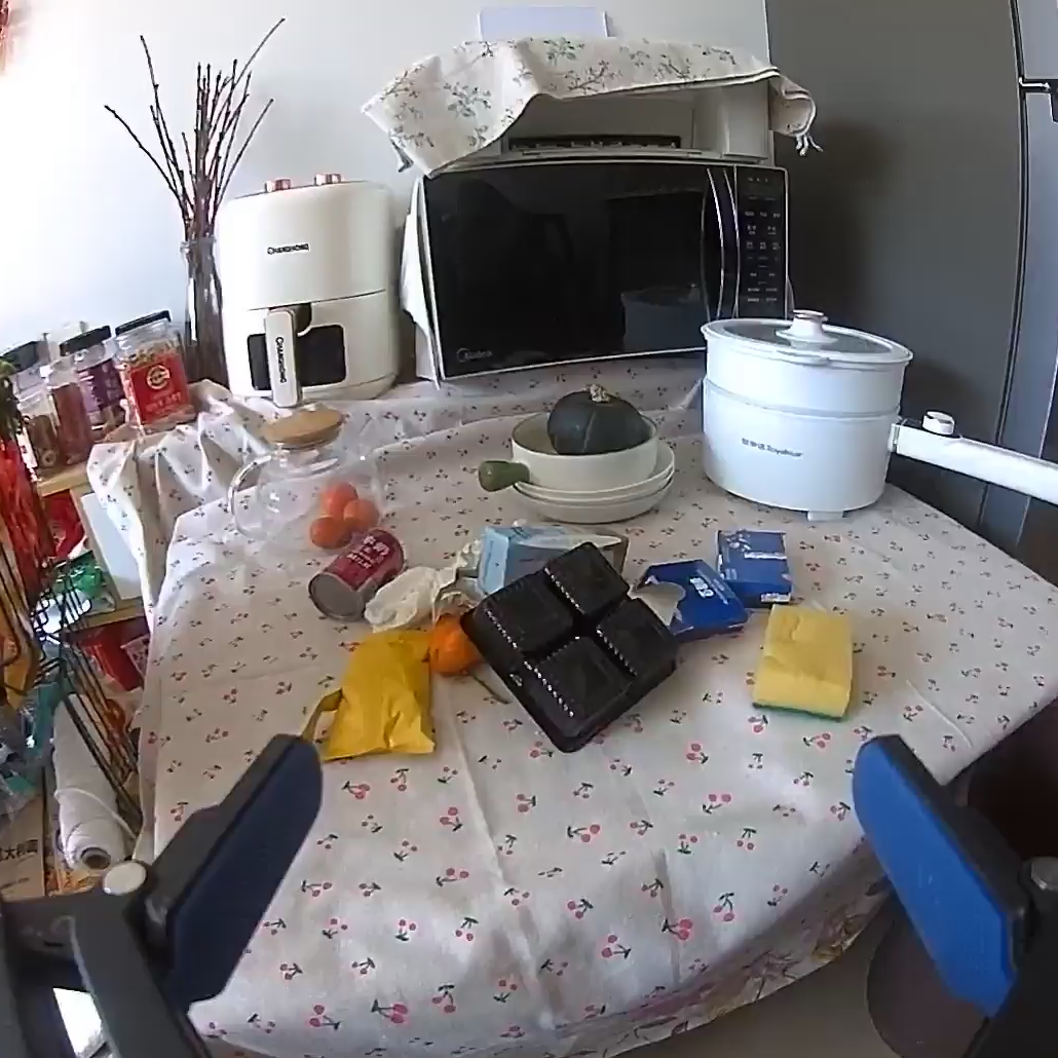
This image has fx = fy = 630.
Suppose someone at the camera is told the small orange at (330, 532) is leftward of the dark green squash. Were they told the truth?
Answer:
yes
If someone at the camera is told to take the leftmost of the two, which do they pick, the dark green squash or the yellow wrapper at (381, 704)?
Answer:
the yellow wrapper
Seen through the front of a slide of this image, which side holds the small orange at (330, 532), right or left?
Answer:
left
